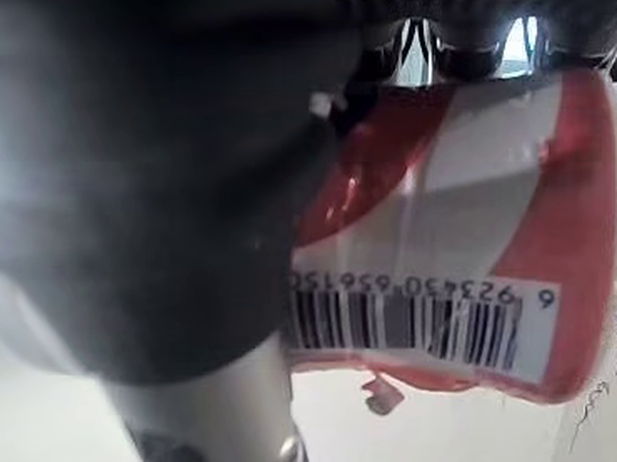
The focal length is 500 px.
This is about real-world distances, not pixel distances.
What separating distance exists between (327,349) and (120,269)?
4.2 cm

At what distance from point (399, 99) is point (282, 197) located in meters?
0.042

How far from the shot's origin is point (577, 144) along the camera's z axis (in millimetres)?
78

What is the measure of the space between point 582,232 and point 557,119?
2.0cm

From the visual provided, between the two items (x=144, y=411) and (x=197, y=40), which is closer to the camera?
(x=197, y=40)

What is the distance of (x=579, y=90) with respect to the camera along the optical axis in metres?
0.081

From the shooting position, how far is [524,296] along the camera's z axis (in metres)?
0.079

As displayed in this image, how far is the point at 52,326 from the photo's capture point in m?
0.065

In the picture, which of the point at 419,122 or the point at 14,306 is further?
the point at 419,122

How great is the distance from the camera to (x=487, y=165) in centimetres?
8.2

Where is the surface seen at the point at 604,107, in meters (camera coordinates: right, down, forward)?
(0.049, -0.021, 0.079)

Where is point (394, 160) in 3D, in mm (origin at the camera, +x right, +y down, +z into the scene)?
(15, -12, 87)

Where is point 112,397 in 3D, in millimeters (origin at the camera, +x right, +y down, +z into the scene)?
(-27, 23, 73)

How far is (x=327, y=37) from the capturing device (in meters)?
0.056

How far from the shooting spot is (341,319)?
88 mm

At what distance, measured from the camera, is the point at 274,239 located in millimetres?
65

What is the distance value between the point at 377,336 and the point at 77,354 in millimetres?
46

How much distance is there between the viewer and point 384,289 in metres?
0.085

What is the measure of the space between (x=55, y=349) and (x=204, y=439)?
0.077 ft

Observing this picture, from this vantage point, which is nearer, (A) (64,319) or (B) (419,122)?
(A) (64,319)

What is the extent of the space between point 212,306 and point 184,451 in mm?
26
